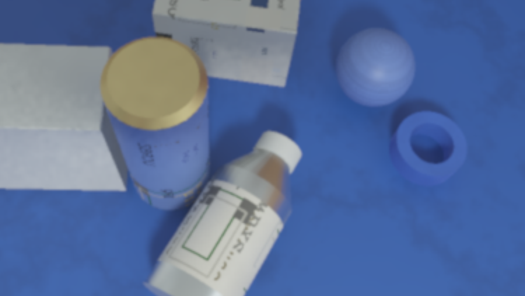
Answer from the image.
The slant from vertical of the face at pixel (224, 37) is 0°.
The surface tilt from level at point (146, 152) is 90°.
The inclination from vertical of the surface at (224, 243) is 81°.
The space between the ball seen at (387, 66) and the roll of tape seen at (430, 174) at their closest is 0.015 meters.
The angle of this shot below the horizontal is 66°.
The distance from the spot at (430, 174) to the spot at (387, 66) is 0.081 meters.
